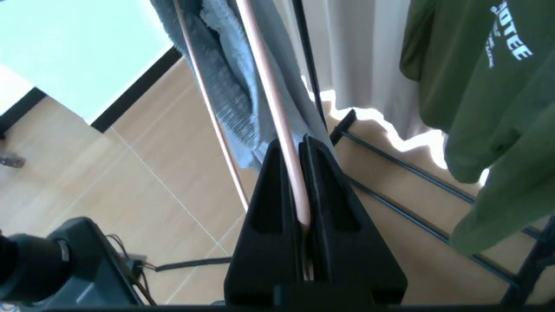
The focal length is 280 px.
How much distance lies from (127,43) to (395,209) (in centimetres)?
165.1

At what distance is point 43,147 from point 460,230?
2266mm

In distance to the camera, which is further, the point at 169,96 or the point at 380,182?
the point at 169,96

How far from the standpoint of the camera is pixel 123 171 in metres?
1.510

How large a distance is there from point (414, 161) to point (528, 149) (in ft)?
2.482

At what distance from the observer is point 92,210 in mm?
1449

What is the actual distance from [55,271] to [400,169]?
1.001m

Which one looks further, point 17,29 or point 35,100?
point 35,100

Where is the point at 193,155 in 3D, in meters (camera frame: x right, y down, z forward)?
(-0.413, -0.008, 1.415)

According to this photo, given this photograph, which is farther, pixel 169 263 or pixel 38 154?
pixel 38 154

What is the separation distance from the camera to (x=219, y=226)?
3.886ft

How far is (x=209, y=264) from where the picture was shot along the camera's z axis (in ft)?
3.681

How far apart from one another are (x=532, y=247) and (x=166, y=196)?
1381mm

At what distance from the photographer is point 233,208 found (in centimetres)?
120.6

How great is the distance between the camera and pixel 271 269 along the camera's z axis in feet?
0.249

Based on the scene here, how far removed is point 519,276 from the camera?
77.7cm

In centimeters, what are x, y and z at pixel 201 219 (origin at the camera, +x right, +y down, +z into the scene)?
(-32.5, 27.4, 122.7)

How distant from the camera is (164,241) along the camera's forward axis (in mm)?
1231

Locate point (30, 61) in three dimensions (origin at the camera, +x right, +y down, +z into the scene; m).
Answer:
(-1.168, -0.458, 1.320)

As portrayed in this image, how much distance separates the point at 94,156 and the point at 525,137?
6.178ft

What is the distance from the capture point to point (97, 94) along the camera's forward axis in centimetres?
162.9
